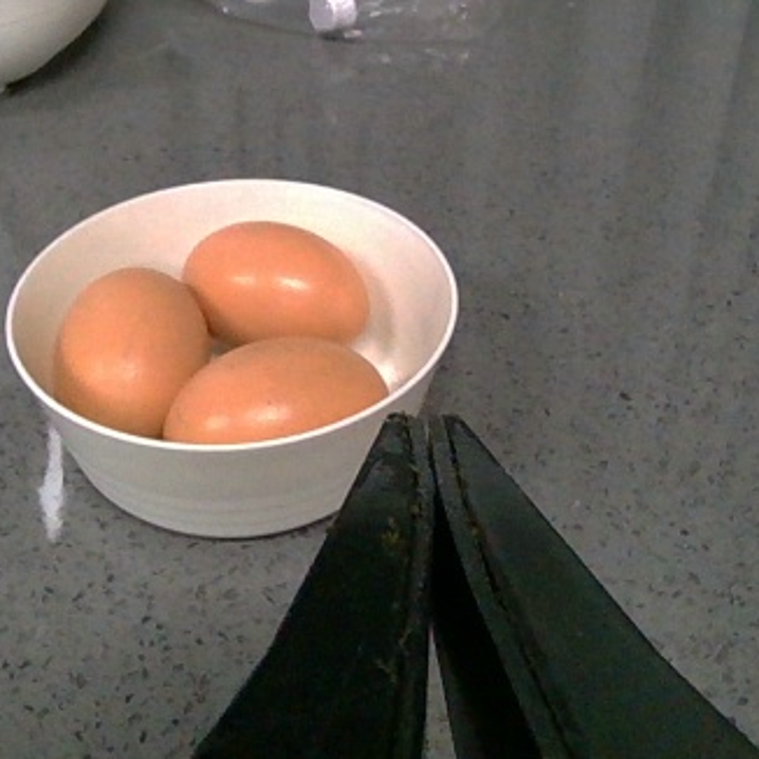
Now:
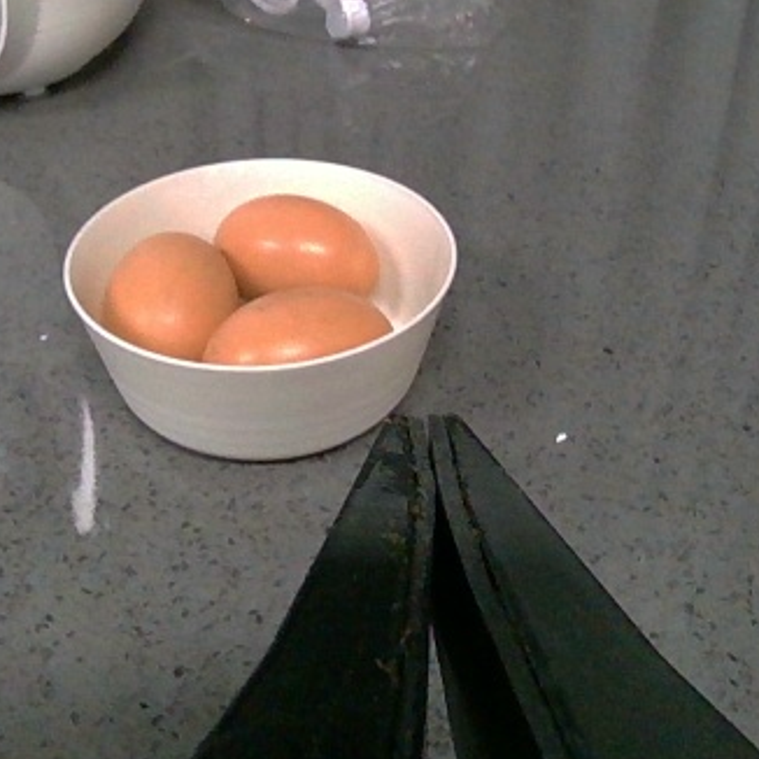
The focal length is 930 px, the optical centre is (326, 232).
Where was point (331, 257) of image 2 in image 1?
[315, 294]
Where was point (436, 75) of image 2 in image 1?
[427, 72]
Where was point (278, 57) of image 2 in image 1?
[257, 51]
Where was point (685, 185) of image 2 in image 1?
[700, 198]
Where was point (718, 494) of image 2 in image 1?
[756, 575]
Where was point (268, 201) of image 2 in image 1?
[243, 229]
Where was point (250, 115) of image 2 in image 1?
[227, 117]
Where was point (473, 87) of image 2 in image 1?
[467, 85]
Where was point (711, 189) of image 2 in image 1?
[728, 203]
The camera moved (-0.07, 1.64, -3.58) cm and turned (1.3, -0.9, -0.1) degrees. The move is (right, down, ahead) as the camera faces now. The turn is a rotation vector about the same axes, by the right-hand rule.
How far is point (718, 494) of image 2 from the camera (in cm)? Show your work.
In image 1: (756, 575)
Lens distortion: small
Without the rotation = (756, 575) rotated by (-1.3, 0.9, 0.1) degrees = (777, 603)
Parallax in y = 603 − 494 = 109 px
Pixels from centre = 603 − 232 = 371 px
Depth = (focal length × move down − pixels from centre × move ahead) / parallax = (930 × 1.64 − 371 × (-3.58)) / 109 = (1525.2 − (-1328.18)) / 109 = 2853.38 / 109 = 26.2 cm
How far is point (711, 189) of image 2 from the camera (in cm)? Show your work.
In image 1: (728, 203)
Lens distortion: small
Without the rotation = (728, 203) rotated by (-1.3, 0.9, 0.1) degrees = (745, 225)
Parallax in y = 225 − 189 = 36 px
Pixels from centre = 225 − 232 = -7 px
Depth = (focal length × move down − pixels from centre × move ahead) / parallax = (930 × 1.64 − (-7) × (-3.58)) / 36 = (1525.2 − 25.06) / 36 = 1500.14 / 36 = 41.7 cm
